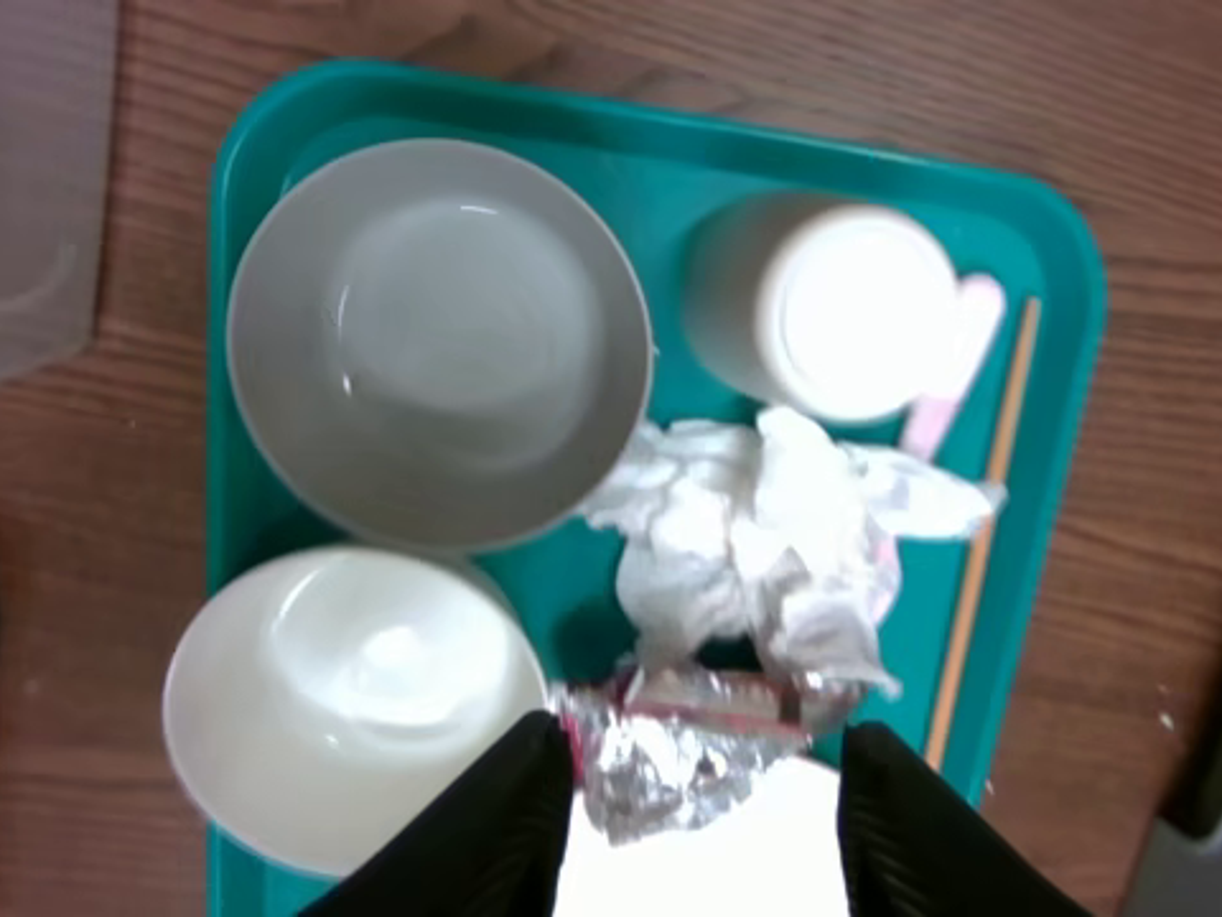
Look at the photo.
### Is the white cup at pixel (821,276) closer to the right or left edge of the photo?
right

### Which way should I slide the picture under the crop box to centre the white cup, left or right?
left

